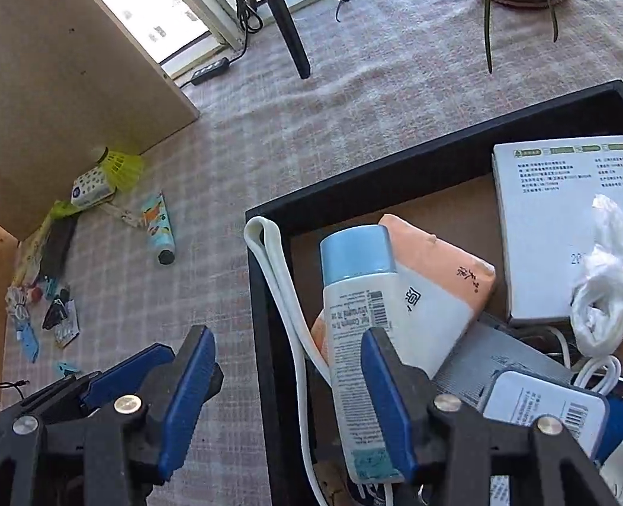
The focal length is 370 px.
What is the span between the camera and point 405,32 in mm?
321

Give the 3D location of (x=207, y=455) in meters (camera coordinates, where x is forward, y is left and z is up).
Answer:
(0.261, 0.083, -0.170)

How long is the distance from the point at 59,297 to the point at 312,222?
1.254 ft

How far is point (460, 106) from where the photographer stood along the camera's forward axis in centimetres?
26.8

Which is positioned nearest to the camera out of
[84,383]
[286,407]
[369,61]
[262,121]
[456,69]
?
[84,383]

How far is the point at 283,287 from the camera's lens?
22.2 centimetres

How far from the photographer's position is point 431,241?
0.200 metres

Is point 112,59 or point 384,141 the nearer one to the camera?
point 384,141

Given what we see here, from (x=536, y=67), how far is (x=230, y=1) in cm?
37.5

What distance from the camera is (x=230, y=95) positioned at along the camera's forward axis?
0.404 meters

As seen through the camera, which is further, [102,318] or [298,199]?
[102,318]

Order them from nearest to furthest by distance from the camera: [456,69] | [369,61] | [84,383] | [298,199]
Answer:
[84,383], [298,199], [456,69], [369,61]

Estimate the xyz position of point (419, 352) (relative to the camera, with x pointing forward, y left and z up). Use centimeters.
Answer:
(18.2, -5.7, -5.2)

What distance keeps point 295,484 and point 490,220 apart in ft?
0.696

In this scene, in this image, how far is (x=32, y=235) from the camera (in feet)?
1.857

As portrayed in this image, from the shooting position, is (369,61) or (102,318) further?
(102,318)

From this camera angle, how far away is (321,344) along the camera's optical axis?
20.9 centimetres

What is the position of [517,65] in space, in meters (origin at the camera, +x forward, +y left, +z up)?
(0.254, -0.186, 0.163)

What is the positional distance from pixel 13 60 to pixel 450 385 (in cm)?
55.7

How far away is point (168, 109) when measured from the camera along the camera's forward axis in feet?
1.309

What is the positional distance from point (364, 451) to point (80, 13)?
46.6cm

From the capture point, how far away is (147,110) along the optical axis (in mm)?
396

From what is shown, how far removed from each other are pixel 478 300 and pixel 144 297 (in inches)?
12.43
